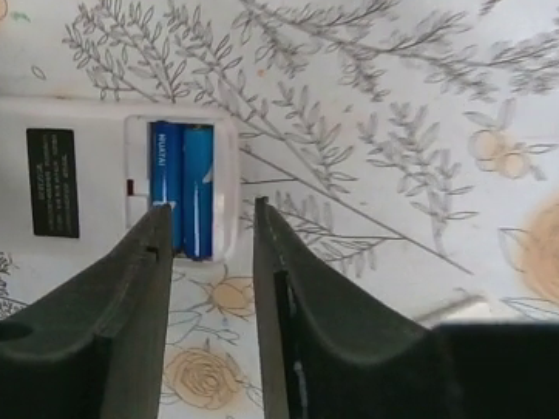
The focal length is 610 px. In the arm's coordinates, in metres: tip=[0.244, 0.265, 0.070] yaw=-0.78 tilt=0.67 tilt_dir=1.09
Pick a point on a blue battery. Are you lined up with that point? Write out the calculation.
Blue battery: pixel (198, 138)
Where the gripper would land if it went straight down: (252, 159)
Error right in the image ≈ -0.016 m
Error up in the image ≈ 0.010 m
Image right, in the arm's axes = (cos(yaw), sin(yaw)) = (cos(-0.78), sin(-0.78)) = (0.711, -0.703)
Image up, in the arm's axes = (-sin(yaw), cos(yaw)) = (0.703, 0.711)
Move = error right × image right + error up × image up = -0.016 × (0.711, -0.703) + 0.010 × (0.703, 0.711) = (-0.004, 0.018) m
New position = tip + move = (0.244, 0.265) + (-0.004, 0.018) = (0.240, 0.283) m
Distance to move = √((-0.004)² + 0.018²) = 0.018 m
Lined up (within 0.02 m)? 0.018 < 0.02, so yes
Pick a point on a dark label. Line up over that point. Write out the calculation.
Dark label: pixel (51, 146)
Where the gripper would land if it went straight down: (252, 159)
Error right in the image ≈ -0.064 m
Error up in the image ≈ 0.006 m
Image right, in the arm's axes = (cos(yaw), sin(yaw)) = (cos(-0.78), sin(-0.78)) = (0.711, -0.703)
Image up, in the arm's axes = (-sin(yaw), cos(yaw)) = (0.703, 0.711)
Move = error right × image right + error up × image up = -0.064 × (0.711, -0.703) + 0.006 × (0.703, 0.711) = (-0.041, 0.049) m
New position = tip + move = (0.244, 0.265) + (-0.041, 0.049) = (0.203, 0.314) m
Distance to move = √((-0.041)² + 0.049²) = 0.064 m
Already lined up (within 0.02 m)? 0.064 ≥ 0.02, so no
